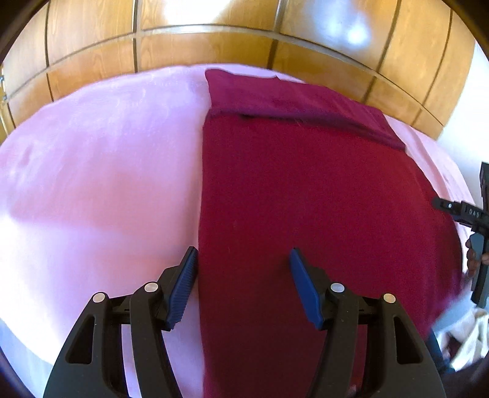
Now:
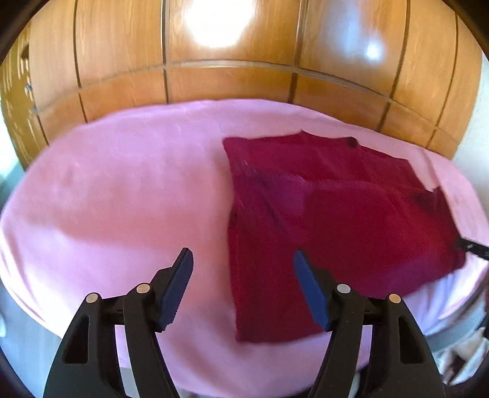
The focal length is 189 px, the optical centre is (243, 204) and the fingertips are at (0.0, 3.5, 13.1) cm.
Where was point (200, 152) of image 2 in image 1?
[165, 112]
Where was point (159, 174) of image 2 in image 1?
[115, 140]
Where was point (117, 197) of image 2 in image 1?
[66, 170]
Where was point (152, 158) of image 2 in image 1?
[112, 123]
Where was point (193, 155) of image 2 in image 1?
[157, 116]
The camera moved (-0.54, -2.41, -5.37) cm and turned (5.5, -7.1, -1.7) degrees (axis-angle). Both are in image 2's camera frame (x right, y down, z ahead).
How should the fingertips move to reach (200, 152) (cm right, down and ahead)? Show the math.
In image 1: (165, 112)
Lens distortion: too large to triangulate
Depth by eye: about 31.0 cm
Right of the camera: about -7.5 cm
Down from the camera: about -9.1 cm
From the fingertips = (right, down, depth) - fingertips = (-7.5, -9.1, 31.0) - (0.0, 3.5, 13.1) = (-7.5, -12.6, 17.9) cm
Between the fingers? no
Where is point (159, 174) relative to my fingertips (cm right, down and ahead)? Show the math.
In image 1: (115, 140)
Lens distortion: too large to triangulate
Depth by eye: about 26.7 cm
Right of the camera: about -13.0 cm
Down from the camera: about -4.6 cm
From the fingertips = (right, down, depth) - fingertips = (-13.0, -4.6, 26.7) - (0.0, 3.5, 13.1) = (-13.0, -8.1, 13.6) cm
Between the fingers? no
